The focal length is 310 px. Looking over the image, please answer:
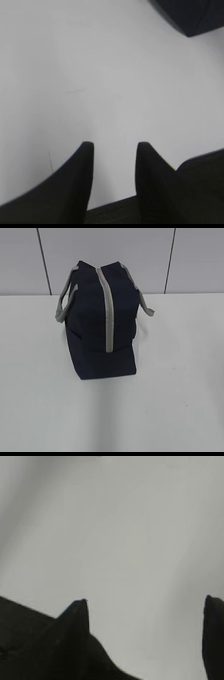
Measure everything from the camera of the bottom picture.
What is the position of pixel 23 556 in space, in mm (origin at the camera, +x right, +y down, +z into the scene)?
(-109, -14, 409)

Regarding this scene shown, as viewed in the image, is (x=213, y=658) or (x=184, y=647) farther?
(x=184, y=647)

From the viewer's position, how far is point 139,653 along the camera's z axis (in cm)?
34.9

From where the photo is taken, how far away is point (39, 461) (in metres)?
0.447

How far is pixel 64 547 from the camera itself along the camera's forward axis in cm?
40.2

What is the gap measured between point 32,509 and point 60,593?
0.122 metres

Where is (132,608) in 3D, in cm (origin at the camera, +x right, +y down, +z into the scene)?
(2.4, 4.7, 36.4)

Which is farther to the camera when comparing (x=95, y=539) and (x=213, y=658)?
(x=95, y=539)

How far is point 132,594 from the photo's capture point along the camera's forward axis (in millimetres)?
369

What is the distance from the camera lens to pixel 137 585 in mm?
370

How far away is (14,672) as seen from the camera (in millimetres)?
78

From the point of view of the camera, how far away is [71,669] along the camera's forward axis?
0.100m

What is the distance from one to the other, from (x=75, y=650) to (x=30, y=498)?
36.2cm

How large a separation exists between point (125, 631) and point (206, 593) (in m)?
0.102

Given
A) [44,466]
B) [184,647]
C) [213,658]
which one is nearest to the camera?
[213,658]

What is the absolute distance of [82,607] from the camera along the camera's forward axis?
0.113m

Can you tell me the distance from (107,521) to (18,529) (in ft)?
0.380

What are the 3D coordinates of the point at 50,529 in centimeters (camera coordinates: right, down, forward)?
(-7.8, -4.9, 41.3)

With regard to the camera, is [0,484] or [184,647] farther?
[0,484]

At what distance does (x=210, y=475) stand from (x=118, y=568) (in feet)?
0.558

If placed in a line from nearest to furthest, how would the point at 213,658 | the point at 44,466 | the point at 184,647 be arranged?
the point at 213,658, the point at 184,647, the point at 44,466

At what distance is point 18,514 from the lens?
428mm

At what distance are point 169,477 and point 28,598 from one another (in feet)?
0.762
